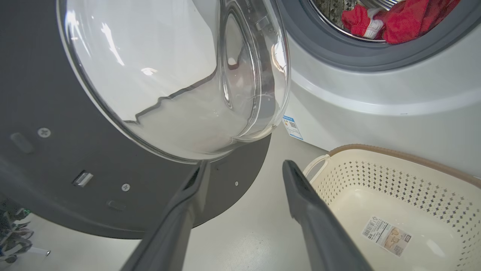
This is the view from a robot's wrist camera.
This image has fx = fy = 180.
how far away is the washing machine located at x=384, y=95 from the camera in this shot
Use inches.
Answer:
Its depth is about 12.5 inches.
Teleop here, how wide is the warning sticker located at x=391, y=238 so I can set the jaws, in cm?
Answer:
About 5.2 centimeters, judging by the image.
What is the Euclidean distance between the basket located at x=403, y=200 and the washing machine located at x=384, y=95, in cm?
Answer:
About 24.9 centimeters.
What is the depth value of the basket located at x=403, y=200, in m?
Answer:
The camera is 0.390 meters from the basket located at x=403, y=200.
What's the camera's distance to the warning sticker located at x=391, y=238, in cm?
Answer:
About 36.3 centimeters from the camera.
